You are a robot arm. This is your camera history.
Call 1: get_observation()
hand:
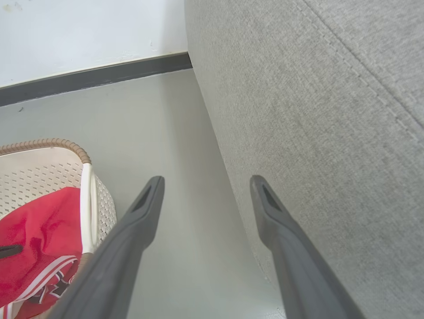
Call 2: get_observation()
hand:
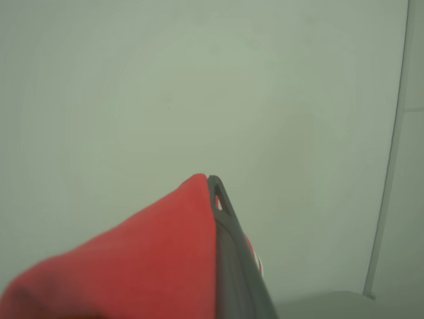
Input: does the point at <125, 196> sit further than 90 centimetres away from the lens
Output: No.
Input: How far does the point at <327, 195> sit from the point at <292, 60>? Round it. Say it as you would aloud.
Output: Thirty-eight centimetres.
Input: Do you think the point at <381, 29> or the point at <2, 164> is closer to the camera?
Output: The point at <2, 164>.
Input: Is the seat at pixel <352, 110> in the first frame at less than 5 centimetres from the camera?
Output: No.
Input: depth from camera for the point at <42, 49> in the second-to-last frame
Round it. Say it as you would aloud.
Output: Forty-eight centimetres.
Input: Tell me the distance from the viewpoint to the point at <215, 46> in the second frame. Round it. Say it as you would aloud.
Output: Forty-six centimetres.
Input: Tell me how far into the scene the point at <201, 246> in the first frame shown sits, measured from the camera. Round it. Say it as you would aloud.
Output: Thirty-seven centimetres.
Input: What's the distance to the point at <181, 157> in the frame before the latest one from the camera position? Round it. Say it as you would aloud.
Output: Forty-six centimetres.
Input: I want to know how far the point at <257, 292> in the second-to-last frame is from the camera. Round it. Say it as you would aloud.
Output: Thirty-three centimetres.
